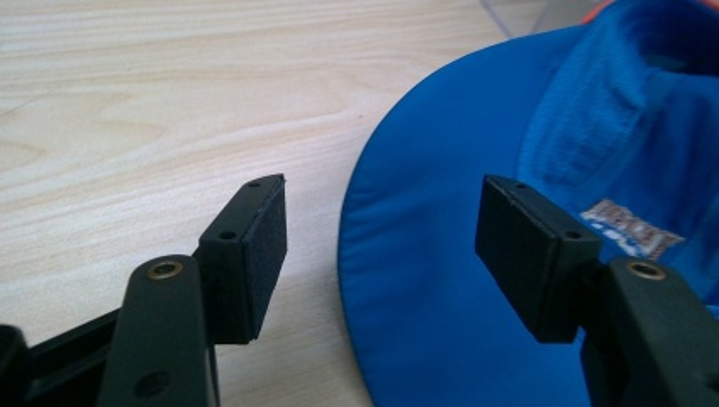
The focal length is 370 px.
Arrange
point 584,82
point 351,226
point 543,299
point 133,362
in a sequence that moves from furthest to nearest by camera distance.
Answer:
point 584,82 > point 351,226 > point 543,299 > point 133,362

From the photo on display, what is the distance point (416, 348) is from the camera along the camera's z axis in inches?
4.40

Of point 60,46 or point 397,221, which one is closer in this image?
point 397,221

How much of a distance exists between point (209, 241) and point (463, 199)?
82 mm

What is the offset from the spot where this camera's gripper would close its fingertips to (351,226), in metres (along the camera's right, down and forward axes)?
(-0.012, 0.005, -0.005)

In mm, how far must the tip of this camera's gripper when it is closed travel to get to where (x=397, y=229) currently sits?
6

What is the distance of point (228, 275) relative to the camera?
0.069 metres

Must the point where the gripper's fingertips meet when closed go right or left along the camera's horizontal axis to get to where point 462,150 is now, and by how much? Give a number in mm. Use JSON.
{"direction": "right", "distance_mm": 23}

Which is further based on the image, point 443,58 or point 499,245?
point 443,58

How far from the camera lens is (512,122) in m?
0.126

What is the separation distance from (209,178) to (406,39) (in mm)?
123

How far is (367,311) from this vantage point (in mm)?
110

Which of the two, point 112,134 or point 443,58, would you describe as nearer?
point 112,134

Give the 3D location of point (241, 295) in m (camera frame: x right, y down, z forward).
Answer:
(-0.022, 0.018, 0.070)

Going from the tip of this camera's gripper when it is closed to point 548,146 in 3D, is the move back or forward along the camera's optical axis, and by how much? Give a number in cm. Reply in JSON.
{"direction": "forward", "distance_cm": 2.0}

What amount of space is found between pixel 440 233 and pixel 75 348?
0.094 meters

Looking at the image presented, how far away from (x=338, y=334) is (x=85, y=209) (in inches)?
3.80

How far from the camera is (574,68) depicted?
12.8 centimetres

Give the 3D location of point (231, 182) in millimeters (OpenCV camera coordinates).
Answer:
(-48, -8, 138)

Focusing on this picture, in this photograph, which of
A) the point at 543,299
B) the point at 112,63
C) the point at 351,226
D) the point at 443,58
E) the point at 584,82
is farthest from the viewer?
the point at 443,58

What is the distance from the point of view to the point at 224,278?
6.9 centimetres

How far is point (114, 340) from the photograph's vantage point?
5.0 cm

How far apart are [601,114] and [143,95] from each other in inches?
6.93

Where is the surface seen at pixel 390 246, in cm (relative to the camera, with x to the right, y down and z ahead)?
(0.9, 1.3, 11.2)

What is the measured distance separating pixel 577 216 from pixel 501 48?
2.81 inches

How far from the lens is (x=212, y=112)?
0.152 meters

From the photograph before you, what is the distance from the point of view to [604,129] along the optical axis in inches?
4.99
